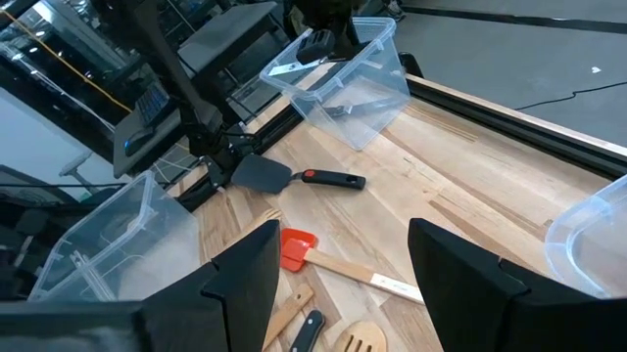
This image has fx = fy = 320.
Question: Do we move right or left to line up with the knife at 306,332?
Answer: Compared with the jaws, the knife at 306,332 is off to the left.

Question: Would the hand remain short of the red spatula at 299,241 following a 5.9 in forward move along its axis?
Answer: yes

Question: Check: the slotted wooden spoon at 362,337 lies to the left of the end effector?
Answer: no

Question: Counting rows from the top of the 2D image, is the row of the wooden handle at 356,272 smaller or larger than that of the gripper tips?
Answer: The row number is larger for the wooden handle at 356,272.

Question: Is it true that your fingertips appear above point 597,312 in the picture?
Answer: Yes.

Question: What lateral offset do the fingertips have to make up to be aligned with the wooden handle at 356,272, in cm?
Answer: I need to move sideways to line up with the wooden handle at 356,272, and the move is 3.7 cm to the right.

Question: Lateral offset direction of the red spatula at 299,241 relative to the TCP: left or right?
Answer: Relative to my fingers, the red spatula at 299,241 is on my left.

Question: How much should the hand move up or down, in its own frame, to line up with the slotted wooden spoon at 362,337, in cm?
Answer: The gripper's vertical error to the slotted wooden spoon at 362,337, expressed in its own frame, is 23.8 cm down.

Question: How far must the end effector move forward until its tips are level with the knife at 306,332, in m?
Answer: The knife at 306,332 lies ahead of the gripper tips, along the gripper axis, by 0.196 m.

